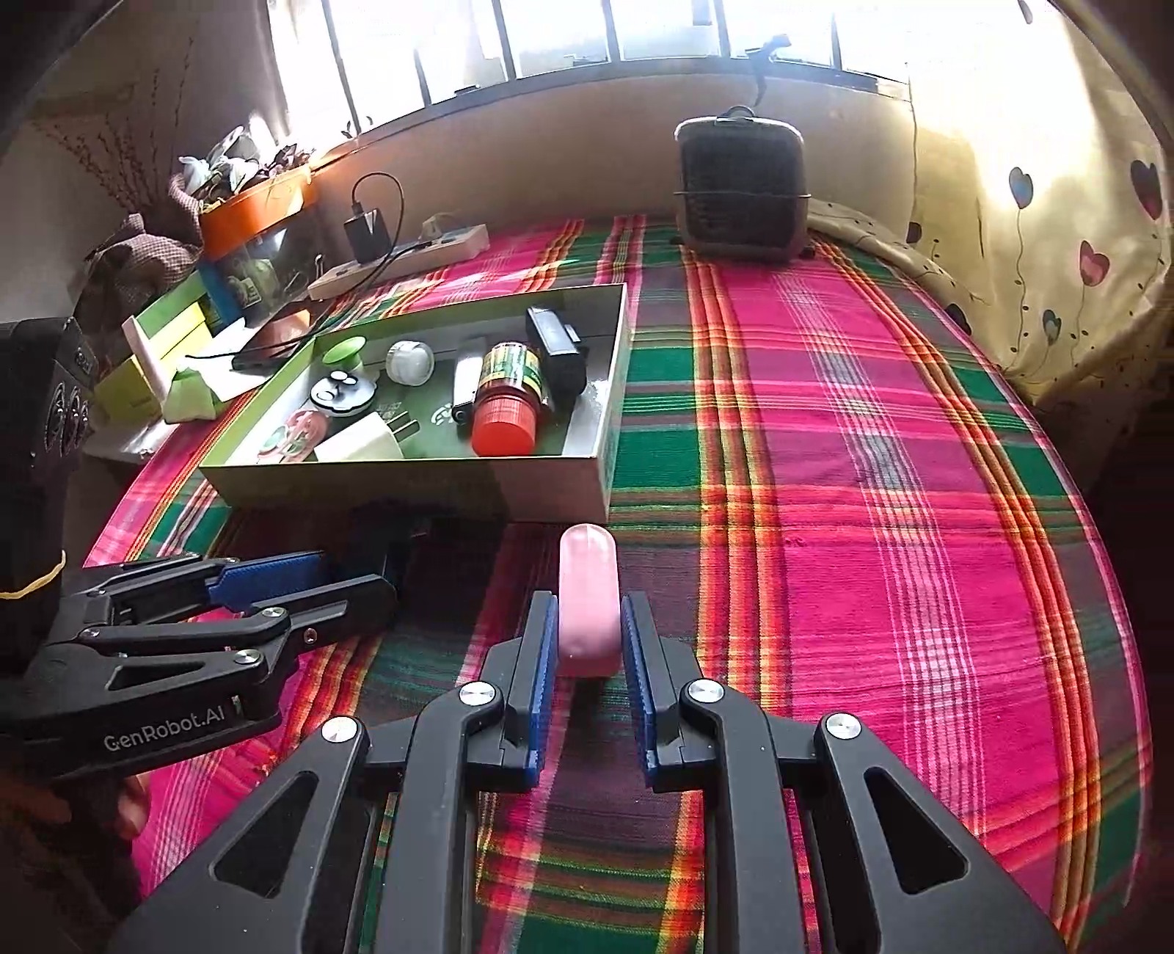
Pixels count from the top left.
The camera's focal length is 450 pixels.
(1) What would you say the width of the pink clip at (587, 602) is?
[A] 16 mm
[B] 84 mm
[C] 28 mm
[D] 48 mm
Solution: [A] 16 mm
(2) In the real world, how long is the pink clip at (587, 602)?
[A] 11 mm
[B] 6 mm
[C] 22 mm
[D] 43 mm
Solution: [D] 43 mm
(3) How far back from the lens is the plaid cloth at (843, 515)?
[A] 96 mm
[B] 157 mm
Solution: [B] 157 mm
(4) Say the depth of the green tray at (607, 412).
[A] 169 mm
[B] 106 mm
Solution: [A] 169 mm
